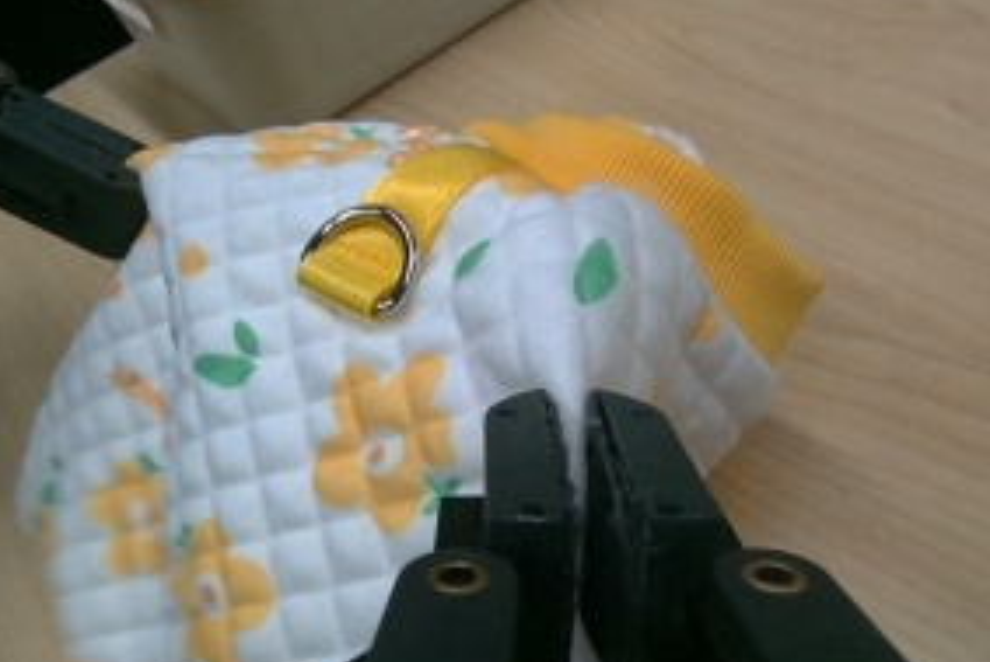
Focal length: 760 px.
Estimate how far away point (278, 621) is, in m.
0.109
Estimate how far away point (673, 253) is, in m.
0.116
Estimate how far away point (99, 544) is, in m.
0.167
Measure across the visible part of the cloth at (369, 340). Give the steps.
Physical span ≈ 16.8 cm
Edges: (25, 528), (698, 161)
Apparent span = √((698 - 25)² + (528 - 161)²) = 767 px
